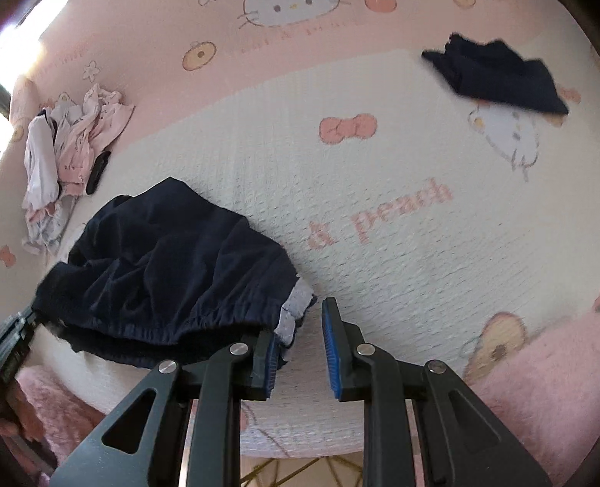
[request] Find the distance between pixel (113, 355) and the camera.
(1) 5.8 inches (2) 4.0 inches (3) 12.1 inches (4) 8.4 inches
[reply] (1)
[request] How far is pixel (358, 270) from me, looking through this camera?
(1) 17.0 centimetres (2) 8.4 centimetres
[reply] (1)
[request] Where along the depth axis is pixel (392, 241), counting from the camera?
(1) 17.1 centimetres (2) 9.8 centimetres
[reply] (1)
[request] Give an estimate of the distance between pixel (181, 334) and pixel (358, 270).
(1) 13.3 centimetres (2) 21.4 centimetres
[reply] (1)
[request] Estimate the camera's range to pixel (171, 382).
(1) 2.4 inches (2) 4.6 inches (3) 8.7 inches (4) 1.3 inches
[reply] (1)
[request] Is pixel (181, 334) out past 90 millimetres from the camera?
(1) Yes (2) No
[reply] (1)
